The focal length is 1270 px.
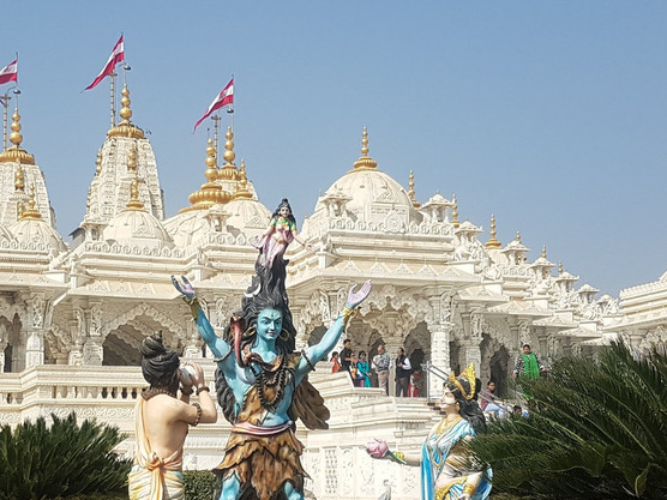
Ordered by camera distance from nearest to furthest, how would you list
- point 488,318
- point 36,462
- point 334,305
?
point 36,462
point 334,305
point 488,318

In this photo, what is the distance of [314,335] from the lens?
35335mm

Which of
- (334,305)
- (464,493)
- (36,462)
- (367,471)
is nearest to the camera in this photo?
(464,493)

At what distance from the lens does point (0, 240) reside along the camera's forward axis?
3534 centimetres

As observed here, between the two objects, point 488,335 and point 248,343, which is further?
point 488,335

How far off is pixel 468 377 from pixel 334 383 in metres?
16.9

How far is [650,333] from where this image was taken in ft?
140

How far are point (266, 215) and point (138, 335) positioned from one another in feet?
21.1

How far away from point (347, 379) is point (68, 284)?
36.2 feet

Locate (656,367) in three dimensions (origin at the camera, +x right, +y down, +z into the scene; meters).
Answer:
(1.91, 0.70, 7.60)

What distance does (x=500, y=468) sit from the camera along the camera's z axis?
24.2ft

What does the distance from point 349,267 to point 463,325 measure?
7481 mm

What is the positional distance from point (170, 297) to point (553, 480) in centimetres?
2845

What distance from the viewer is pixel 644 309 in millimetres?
42876

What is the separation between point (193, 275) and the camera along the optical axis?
114ft

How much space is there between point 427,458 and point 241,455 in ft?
5.06

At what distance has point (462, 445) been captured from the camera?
881 cm

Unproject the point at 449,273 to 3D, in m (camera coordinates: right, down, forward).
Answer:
(3.06, 0.64, 33.91)

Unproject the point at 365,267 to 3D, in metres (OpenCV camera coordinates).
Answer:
(0.82, 0.47, 33.27)

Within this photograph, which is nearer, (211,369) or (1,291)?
(211,369)

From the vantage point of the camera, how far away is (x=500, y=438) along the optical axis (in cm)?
782

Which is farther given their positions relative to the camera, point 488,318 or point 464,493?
point 488,318

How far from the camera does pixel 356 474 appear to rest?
23.7 metres
